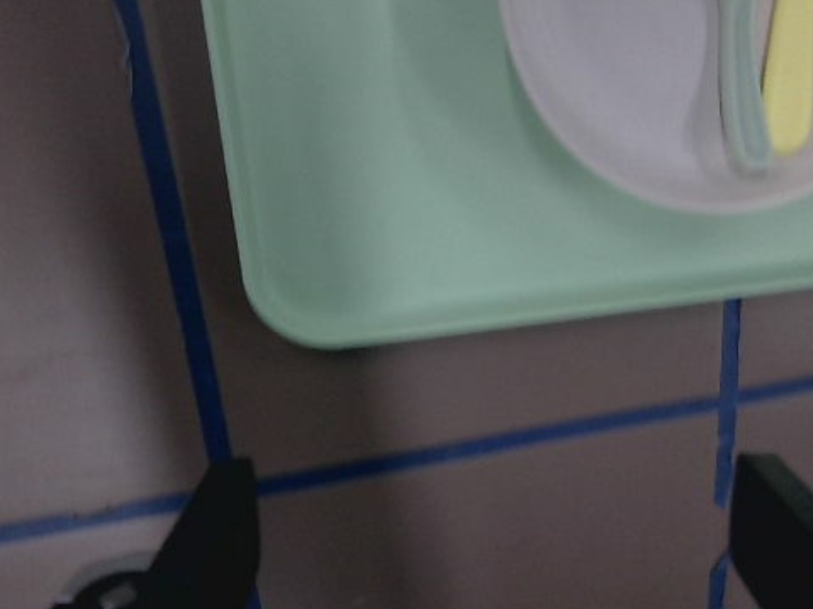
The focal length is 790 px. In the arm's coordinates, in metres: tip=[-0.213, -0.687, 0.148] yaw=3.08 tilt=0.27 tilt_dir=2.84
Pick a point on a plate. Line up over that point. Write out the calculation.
Plate: pixel (610, 38)
Where the gripper would land: (368, 287)
Error right in the picture: about 0.094 m
Error up in the picture: about 0.089 m
Picture right, in the arm's axes = (cos(yaw), sin(yaw)) = (cos(3.08), sin(3.08)) = (-0.998, 0.062)
Picture up, in the arm's axes = (-sin(yaw), cos(yaw)) = (-0.062, -0.998)
Move = error right * picture right + error up * picture up = 0.094 * (-0.998, 0.062) + 0.089 * (-0.062, -0.998) = (-0.099, -0.083) m
New position = tip + move = (-0.213, -0.687) + (-0.099, -0.083) = (-0.312, -0.770) m
Distance to move = sqrt((-0.099)^2 + (-0.083)^2) = 0.129 m
Already lined up (within 0.02 m)? 0.129 >= 0.02, so no
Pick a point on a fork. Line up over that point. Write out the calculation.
Fork: pixel (793, 38)
Where the gripper would land: (368, 287)
Error right in the picture: about 0.167 m
Error up in the picture: about 0.088 m
Picture right, in the arm's axes = (cos(yaw), sin(yaw)) = (cos(3.08), sin(3.08)) = (-0.998, 0.062)
Picture up, in the arm's axes = (-sin(yaw), cos(yaw)) = (-0.062, -0.998)
Move = error right * picture right + error up * picture up = 0.167 * (-0.998, 0.062) + 0.088 * (-0.062, -0.998) = (-0.172, -0.077) m
New position = tip + move = (-0.213, -0.687) + (-0.172, -0.077) = (-0.385, -0.764) m
Distance to move = sqrt((-0.172)^2 + (-0.077)^2) = 0.188 m
Already lined up (within 0.02 m)? 0.188 >= 0.02, so no
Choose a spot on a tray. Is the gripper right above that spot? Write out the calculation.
Tray: pixel (370, 139)
Where the gripper would land: (368, 287)
Error right in the picture: about 0.004 m
Error up in the picture: about 0.055 m
Picture right, in the arm's axes = (cos(yaw), sin(yaw)) = (cos(3.08), sin(3.08)) = (-0.998, 0.062)
Picture up, in the arm's axes = (-sin(yaw), cos(yaw)) = (-0.062, -0.998)
Move = error right * picture right + error up * picture up = 0.004 * (-0.998, 0.062) + 0.055 * (-0.062, -0.998) = (-0.007, -0.055) m
New position = tip + move = (-0.213, -0.687) + (-0.007, -0.055) = (-0.220, -0.742) m
Distance to move = sqrt((-0.007)^2 + (-0.055)^2) = 0.055 m
Lined up (within 0.02 m)? 0.055 >= 0.02, so no
